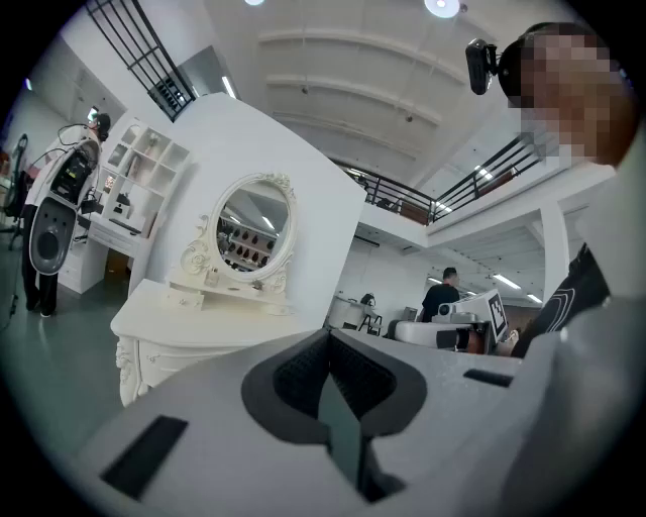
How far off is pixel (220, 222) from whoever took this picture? approximately 71.2 cm
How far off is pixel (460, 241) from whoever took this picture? approximately 231.8 cm
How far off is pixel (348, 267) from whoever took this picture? approximately 402.7 cm
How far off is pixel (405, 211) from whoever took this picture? approximately 344.2 cm
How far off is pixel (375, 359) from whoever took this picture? approximately 6.1 cm
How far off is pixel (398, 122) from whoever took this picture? approximately 365.7 cm
